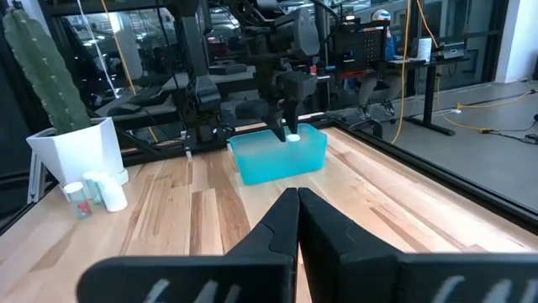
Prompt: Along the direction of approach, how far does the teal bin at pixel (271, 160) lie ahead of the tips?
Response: About 37.4 centimeters along the axis.

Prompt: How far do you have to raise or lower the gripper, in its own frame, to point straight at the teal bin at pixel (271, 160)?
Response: Go 13.8 centimeters down.

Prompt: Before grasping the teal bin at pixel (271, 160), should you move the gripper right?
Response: Nope.

